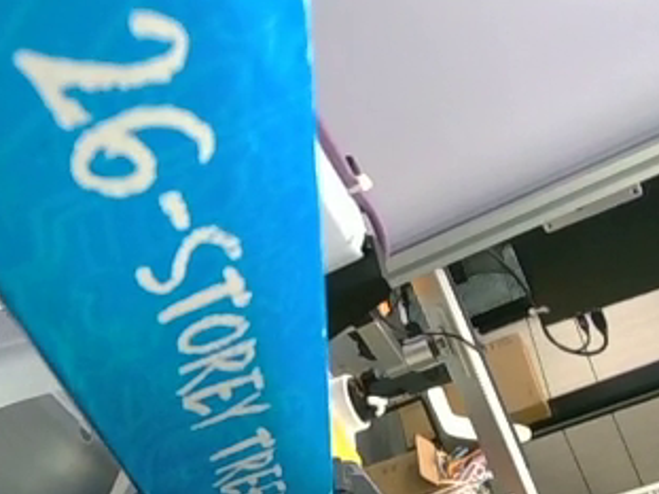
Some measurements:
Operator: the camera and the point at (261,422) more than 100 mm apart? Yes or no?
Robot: No
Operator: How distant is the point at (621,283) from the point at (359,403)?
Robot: 615 mm
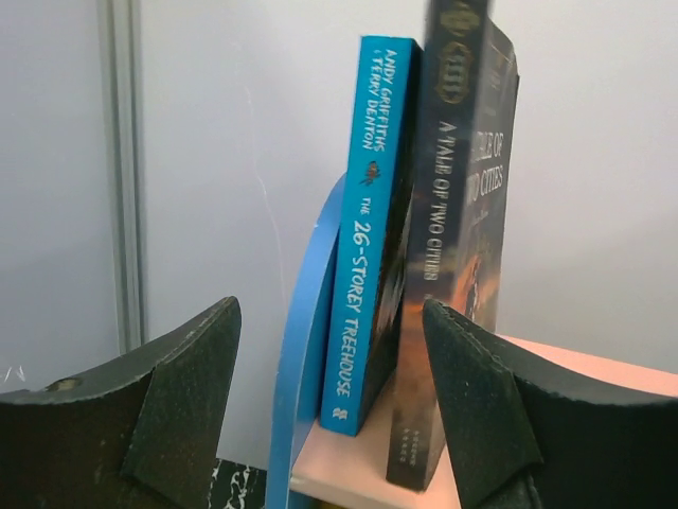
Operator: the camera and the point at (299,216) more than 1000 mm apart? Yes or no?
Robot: No
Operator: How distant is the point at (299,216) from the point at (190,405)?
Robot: 431 mm
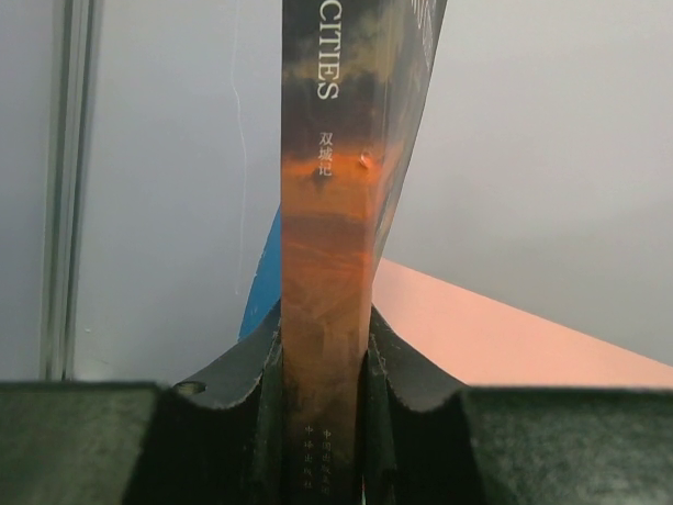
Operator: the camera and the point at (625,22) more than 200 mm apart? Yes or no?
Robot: Yes
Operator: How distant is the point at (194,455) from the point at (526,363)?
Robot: 257 mm
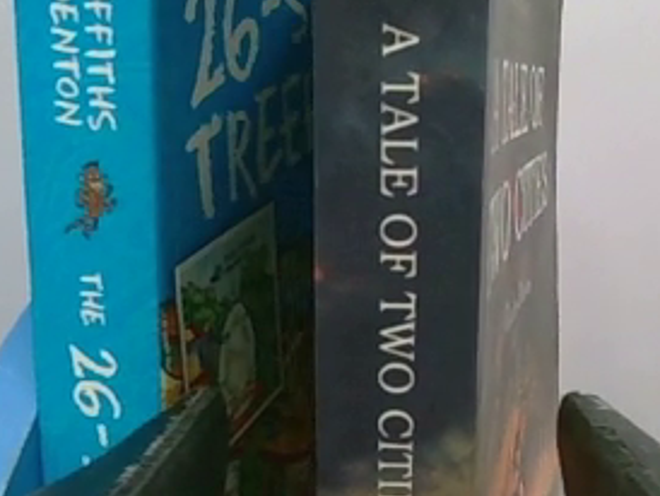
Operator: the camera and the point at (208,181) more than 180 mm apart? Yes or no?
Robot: No
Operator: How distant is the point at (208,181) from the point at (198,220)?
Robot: 6 mm
